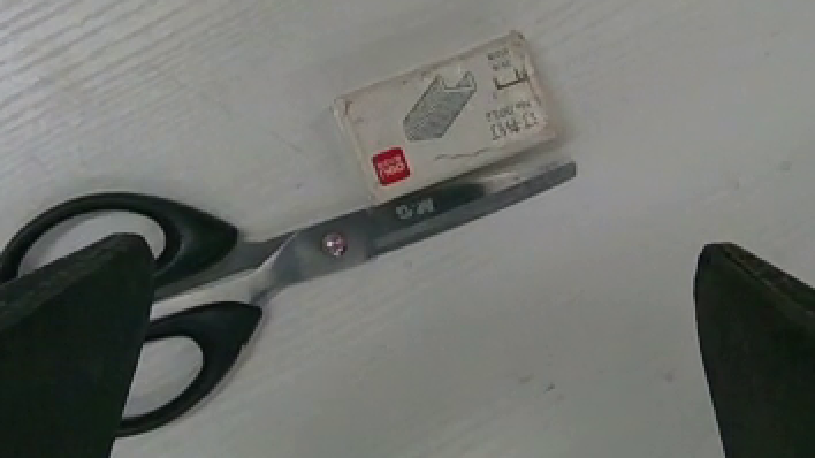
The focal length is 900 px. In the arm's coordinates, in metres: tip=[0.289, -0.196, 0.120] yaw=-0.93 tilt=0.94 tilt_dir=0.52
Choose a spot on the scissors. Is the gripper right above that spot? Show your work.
Scissors: at (300, 256)
Spot straight below the gripper: (373, 233)
Error right in the picture: about -0.020 m
Error up in the picture: about -0.006 m
Picture right, in the arm's axes = (cos(yaw), sin(yaw)) = (cos(-0.93), sin(-0.93)) = (0.598, -0.802)
Picture up, in the arm's axes = (-sin(yaw), cos(yaw)) = (0.802, 0.598)
Move = error right * picture right + error up * picture up = -0.020 * (0.598, -0.802) + (-0.006) * (0.802, 0.598) = (-0.017, 0.012) m
Goal = tip + move = (0.289, -0.196) + (-0.017, 0.012) = (0.272, -0.184) m
Distance to move = sqrt((-0.017)^2 + 0.012^2) = 0.021 m
Lined up (within 0.02 m)? 0.021 >= 0.02, so no
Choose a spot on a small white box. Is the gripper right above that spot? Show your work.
Small white box: at (443, 109)
Spot straight below the gripper: (373, 233)
Error right in the picture: about 0.017 m
Error up in the picture: about 0.032 m
Picture right, in the arm's axes = (cos(yaw), sin(yaw)) = (cos(-0.93), sin(-0.93)) = (0.598, -0.802)
Picture up, in the arm's axes = (-sin(yaw), cos(yaw)) = (0.802, 0.598)
Move = error right * picture right + error up * picture up = 0.017 * (0.598, -0.802) + 0.032 * (0.802, 0.598) = (0.036, 0.006) m
Goal = tip + move = (0.289, -0.196) + (0.036, 0.006) = (0.325, -0.190) m
Distance to move = sqrt(0.036^2 + 0.006^2) = 0.036 m
Lined up (within 0.02 m)? 0.036 >= 0.02, so no
